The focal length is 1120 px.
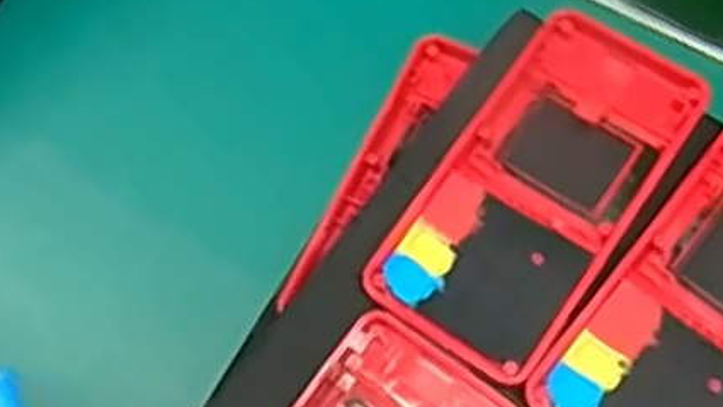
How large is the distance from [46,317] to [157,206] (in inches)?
2.95

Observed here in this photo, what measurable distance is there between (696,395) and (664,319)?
0.081ft

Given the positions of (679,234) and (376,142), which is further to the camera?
(376,142)

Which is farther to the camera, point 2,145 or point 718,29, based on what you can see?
point 2,145

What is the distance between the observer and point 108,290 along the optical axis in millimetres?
564

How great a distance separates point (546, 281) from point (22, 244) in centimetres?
28.0

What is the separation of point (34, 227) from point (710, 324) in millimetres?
320

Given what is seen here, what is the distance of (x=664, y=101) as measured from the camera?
1.234ft

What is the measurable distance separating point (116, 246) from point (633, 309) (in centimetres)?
29.6

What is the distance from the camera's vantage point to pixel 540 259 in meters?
0.355

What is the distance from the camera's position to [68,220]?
0.538 metres

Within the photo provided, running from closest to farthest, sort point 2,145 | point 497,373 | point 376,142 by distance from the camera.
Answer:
1. point 497,373
2. point 376,142
3. point 2,145

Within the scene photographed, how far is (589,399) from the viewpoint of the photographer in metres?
0.340

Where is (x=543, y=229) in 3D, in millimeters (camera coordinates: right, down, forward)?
(58, 8, 357)

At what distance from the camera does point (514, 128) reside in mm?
384

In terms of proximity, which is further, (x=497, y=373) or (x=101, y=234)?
(x=101, y=234)

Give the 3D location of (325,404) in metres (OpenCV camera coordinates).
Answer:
(-0.011, 0.063, 0.353)

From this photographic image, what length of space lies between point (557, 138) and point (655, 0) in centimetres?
8.7

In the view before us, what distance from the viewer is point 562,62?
38.5cm

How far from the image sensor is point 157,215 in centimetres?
56.6

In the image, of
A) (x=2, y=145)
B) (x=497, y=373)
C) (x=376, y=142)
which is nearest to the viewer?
(x=497, y=373)

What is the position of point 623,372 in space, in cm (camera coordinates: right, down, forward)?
(8.0, 5.1, 34.2)

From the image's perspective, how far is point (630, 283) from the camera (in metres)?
0.350
